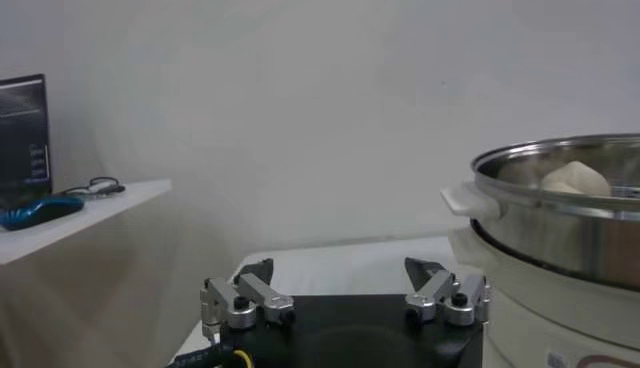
Input: So how far is the spot at column 553, row 66 from the steamer wall at column 560, row 216 in meters?
Output: 0.512 m
Input: What's the camera's distance to the spot at column 169, row 67 in meters?
Output: 0.717 m
Input: Say the depth of the spot at column 65, row 337. In meters, please.
Output: 0.935 m
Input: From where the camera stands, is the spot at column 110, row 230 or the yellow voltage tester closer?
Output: not visible
